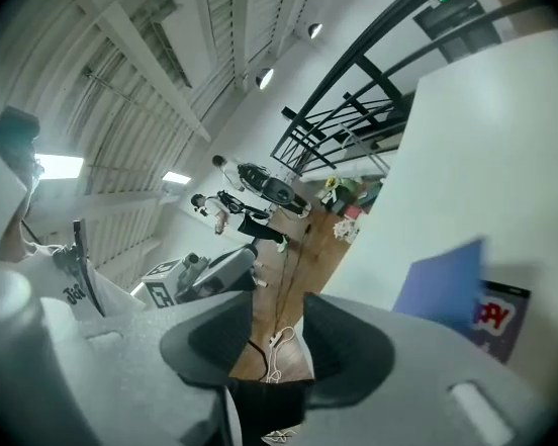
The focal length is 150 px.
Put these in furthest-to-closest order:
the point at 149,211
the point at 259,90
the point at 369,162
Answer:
1. the point at 259,90
2. the point at 149,211
3. the point at 369,162

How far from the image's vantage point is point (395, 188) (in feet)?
0.81

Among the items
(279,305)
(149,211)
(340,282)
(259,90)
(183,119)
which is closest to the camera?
(340,282)

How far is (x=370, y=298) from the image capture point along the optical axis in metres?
0.20

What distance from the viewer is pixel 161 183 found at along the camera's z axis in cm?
318.6

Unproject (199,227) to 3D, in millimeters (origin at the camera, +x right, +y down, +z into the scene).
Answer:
(-2360, 132, 4255)

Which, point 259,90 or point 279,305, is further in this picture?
point 259,90

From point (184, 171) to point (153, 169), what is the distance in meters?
1.28

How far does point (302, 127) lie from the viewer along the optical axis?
3.19m

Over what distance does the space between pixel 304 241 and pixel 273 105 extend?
4.22 m

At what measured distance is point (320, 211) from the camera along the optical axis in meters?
2.17

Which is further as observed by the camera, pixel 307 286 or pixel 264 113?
pixel 264 113

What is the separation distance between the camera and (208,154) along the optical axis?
3956 millimetres

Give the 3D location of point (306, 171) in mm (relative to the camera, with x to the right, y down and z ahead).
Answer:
(584, -1076, 3073)

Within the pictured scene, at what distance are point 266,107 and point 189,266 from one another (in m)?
5.10

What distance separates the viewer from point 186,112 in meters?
2.13

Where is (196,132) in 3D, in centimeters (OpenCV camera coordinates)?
(-215.9, -234.8, 335.5)

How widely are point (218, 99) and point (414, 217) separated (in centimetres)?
481.3

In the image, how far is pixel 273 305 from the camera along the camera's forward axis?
191.5 centimetres

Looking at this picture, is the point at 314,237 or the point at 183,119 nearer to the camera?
the point at 314,237

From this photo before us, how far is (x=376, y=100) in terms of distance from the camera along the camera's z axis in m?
3.52

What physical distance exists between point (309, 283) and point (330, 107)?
454.5cm

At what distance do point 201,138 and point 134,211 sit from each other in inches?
105.23
